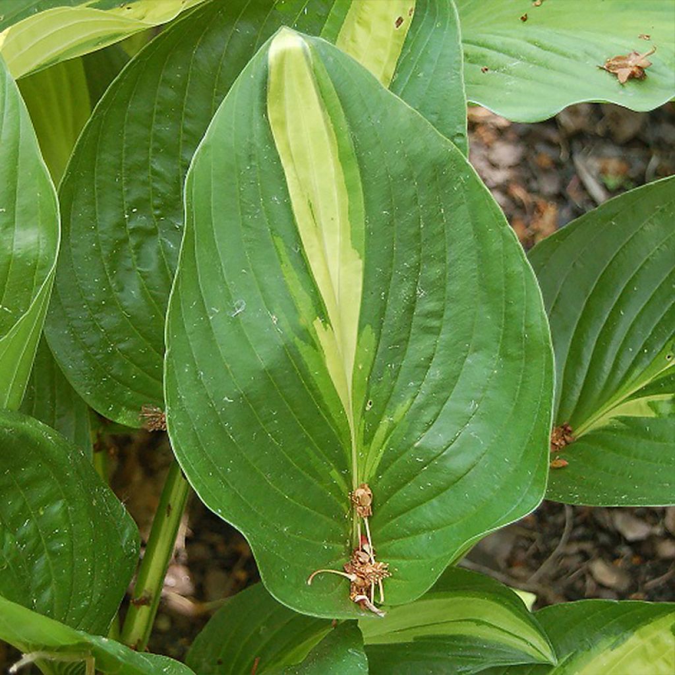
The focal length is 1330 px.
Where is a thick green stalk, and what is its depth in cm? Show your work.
Pixel: (155, 561)
Endpoints: (132, 647), (176, 462)
Size in the image = √((176 - 132)² + (647 - 462)²) = 190 px
Actual size ≈ 6.7 cm
Distance from the camera = focal length · actual size / size in the image = 1330 · 6.7 / 190 = 46.9 cm
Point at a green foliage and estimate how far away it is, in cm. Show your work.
Pixel: (340, 355)
Endpoints: (296, 35), (401, 602)
Size in the image = √((401 - 296)² + (602 - 35)²) = 577 px
Actual size ≈ 15.4 cm
Distance from the camera = focal length · actual size / size in the image = 1330 · 15.4 / 577 = 35.5 cm
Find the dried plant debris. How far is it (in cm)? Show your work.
Pixel: (362, 558)
Endpoints: (361, 484), (364, 608)
Size in the image = √((364 - 361)² + (608 - 484)²) = 124 px
Actual size ≈ 3.5 cm
Distance from the camera = focal length · actual size / size in the image = 1330 · 3.5 / 124 = 37.5 cm
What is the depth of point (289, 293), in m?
0.36
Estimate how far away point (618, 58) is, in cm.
42.3
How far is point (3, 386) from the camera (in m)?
0.35
